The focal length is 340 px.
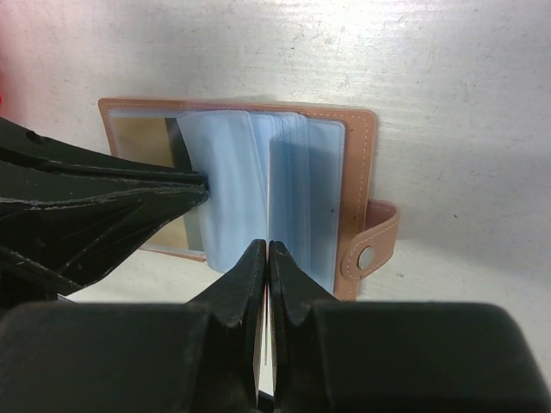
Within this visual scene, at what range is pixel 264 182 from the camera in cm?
16.9

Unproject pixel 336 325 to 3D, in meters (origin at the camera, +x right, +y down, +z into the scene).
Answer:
(0.006, 0.012, 0.033)

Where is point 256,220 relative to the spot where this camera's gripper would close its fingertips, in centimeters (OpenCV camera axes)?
(-0.7, -1.0, 3.3)

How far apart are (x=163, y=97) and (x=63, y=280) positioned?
0.105m

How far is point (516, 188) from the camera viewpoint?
13.1 cm

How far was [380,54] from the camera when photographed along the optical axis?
0.433ft

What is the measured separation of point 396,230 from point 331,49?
0.082 m

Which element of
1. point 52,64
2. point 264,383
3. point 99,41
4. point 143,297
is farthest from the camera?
point 143,297

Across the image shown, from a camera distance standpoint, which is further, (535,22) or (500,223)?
(500,223)

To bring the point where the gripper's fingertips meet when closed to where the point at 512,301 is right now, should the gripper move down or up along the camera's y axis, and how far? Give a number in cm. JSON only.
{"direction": "down", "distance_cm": 2.5}

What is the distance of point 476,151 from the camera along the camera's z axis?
0.433 ft

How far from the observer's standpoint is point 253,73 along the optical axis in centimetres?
15.7

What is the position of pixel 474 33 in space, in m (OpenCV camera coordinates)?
(0.070, -0.060, 0.117)

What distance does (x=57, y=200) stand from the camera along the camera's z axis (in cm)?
12.8

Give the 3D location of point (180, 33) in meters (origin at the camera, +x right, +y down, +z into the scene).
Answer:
(-0.046, -0.084, 0.164)

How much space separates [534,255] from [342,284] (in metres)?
0.085

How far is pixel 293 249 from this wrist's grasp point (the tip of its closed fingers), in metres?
0.032

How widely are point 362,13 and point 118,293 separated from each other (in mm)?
279

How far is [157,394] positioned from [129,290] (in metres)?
0.282

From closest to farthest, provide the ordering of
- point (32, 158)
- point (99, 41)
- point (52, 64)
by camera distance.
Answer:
point (32, 158)
point (99, 41)
point (52, 64)

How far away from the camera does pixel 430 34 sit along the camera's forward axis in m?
0.122

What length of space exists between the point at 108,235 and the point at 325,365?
6.23 inches

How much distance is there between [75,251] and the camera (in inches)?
6.10

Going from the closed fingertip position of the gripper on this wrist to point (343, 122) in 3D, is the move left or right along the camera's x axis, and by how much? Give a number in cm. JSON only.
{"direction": "right", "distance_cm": 3.3}

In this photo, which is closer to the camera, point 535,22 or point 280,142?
point 535,22

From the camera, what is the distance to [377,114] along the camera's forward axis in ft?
0.465

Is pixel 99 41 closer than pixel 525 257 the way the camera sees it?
No
